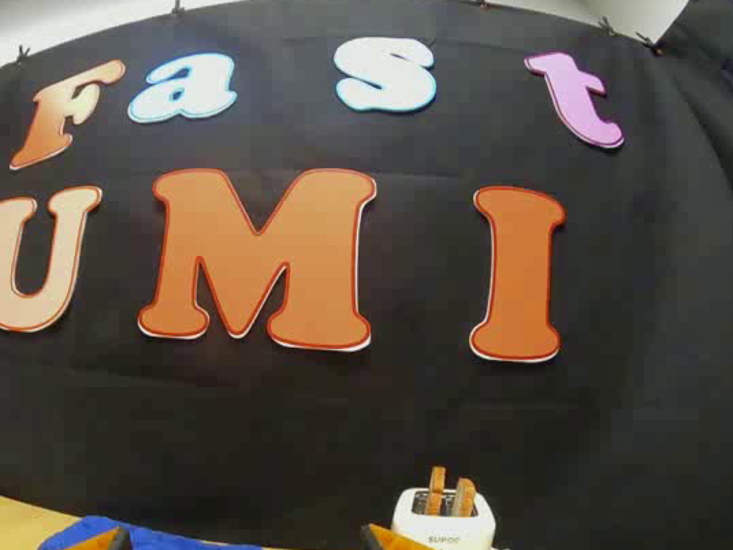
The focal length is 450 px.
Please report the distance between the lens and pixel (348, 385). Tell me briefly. Maybe 61.6 cm.
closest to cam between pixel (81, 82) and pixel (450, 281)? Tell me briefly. pixel (450, 281)
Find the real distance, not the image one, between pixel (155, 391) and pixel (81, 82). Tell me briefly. Estimated: 93.1 cm.
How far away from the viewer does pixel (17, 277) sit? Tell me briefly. Close to 65.2 cm.
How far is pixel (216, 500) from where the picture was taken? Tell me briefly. About 57.1 cm.
